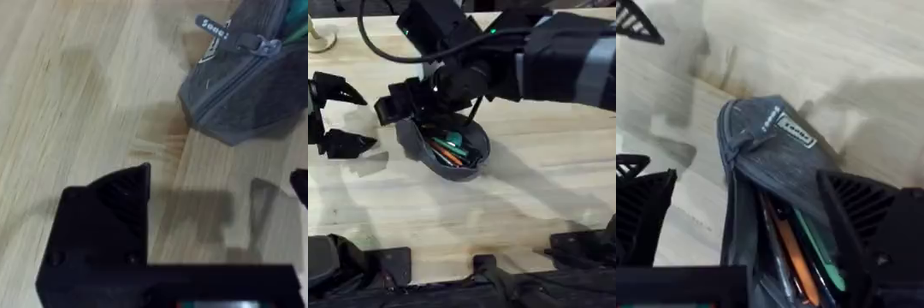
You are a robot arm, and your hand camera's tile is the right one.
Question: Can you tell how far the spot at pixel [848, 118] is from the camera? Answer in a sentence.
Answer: The spot at pixel [848, 118] lies at roughly 28.2cm from the camera.

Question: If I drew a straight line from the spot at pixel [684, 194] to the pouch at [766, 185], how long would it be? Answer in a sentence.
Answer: A string stretched from the spot at pixel [684, 194] to the pouch at [766, 185] would measure 15.5cm.

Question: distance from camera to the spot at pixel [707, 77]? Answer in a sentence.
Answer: The spot at pixel [707, 77] appears at a camera distance of 31.3cm.

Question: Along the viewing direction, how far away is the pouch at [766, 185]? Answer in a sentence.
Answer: The pouch at [766, 185] has a depth from the camera of 21.4cm.

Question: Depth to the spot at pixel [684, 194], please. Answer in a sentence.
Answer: The spot at pixel [684, 194] is at a depth of 33.6cm.

